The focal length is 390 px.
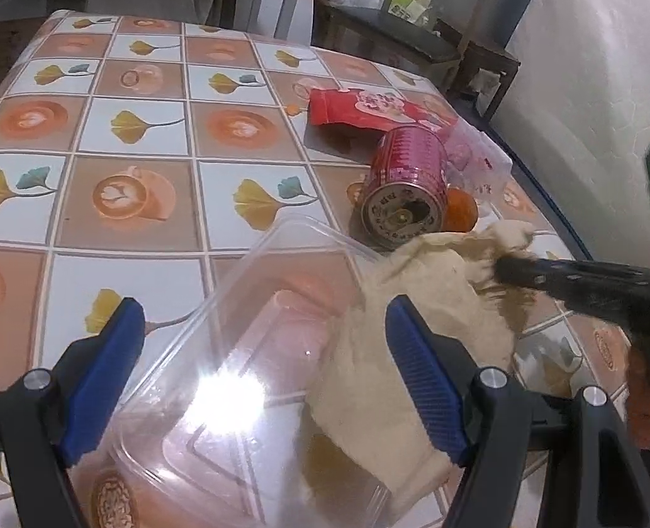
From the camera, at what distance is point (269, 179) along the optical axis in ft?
0.984

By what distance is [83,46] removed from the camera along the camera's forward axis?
0.354 metres

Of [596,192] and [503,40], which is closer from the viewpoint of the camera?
[596,192]

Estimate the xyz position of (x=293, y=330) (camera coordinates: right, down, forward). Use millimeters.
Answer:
(-17, 38, 222)

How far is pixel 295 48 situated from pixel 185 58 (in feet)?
0.605

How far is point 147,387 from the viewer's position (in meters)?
0.170

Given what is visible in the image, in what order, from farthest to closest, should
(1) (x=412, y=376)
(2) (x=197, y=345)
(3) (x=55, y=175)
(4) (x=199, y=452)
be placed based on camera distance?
(3) (x=55, y=175)
(2) (x=197, y=345)
(4) (x=199, y=452)
(1) (x=412, y=376)

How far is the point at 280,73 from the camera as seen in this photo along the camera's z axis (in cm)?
43.8

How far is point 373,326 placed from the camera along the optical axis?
187mm

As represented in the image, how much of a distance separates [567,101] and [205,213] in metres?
1.727

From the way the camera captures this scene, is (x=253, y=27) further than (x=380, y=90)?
Yes

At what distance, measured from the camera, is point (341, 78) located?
0.482 m

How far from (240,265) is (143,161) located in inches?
4.68

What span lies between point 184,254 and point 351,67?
1.407 feet

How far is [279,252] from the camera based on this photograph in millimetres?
256

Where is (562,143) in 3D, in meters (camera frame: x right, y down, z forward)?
(1.061, -0.468, 1.409)

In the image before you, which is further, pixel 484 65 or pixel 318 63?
pixel 484 65

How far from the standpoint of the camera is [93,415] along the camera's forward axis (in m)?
0.071

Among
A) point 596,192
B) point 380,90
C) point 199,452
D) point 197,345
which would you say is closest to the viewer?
point 199,452

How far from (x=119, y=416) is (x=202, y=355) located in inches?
2.18

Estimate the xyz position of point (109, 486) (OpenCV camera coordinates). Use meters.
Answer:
(-0.089, 0.104, 0.132)

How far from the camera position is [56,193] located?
0.702ft

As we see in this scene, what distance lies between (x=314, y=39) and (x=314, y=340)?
1716mm
